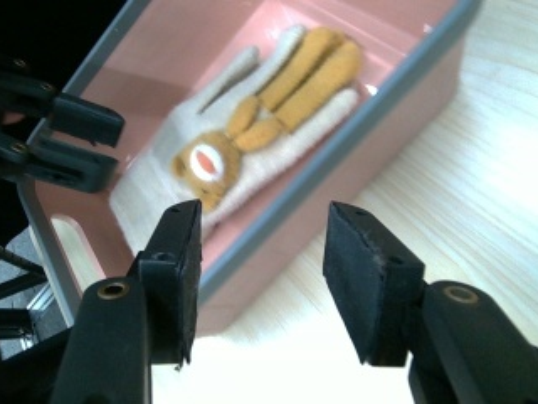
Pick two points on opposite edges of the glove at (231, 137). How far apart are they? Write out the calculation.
Real size ≈ 20.2 cm
Edges: (123, 229), (347, 40)
Size in pixels = √((347 − 123)² + (229 − 40)²) = 293 px
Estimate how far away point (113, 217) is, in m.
0.303
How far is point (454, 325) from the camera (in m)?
0.058
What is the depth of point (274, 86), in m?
0.239
